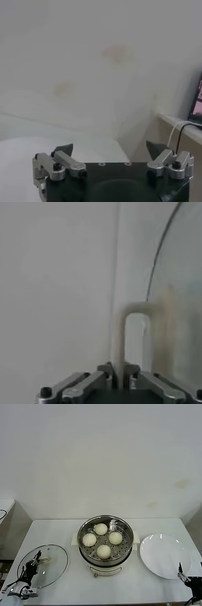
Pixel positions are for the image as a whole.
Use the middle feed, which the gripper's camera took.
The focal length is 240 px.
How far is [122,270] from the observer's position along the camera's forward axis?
0.510 metres

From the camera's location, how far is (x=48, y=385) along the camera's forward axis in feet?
1.768

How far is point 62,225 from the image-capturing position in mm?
537

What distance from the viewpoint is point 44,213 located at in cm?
53.3

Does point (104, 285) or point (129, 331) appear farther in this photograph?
point (104, 285)

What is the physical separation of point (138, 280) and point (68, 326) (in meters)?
0.211

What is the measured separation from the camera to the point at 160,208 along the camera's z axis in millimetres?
340

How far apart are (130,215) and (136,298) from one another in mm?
175

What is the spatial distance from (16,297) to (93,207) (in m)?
0.264

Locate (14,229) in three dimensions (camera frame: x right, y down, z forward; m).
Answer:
(-0.188, -0.158, 0.526)

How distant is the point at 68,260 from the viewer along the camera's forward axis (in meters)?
0.539

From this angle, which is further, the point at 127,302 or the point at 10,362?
the point at 10,362

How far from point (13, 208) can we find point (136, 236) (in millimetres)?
285

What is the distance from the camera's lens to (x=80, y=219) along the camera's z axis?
21.34 inches

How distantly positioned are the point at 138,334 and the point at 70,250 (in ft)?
0.823

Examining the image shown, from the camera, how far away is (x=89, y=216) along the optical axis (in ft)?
1.786

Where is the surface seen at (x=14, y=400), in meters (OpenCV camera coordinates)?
(-0.195, 0.218, 0.531)

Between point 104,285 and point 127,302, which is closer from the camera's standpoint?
point 127,302

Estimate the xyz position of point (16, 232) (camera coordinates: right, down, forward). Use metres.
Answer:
(-0.182, -0.152, 0.526)

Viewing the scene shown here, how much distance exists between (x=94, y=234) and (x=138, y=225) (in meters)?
0.143

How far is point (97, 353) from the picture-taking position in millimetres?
549
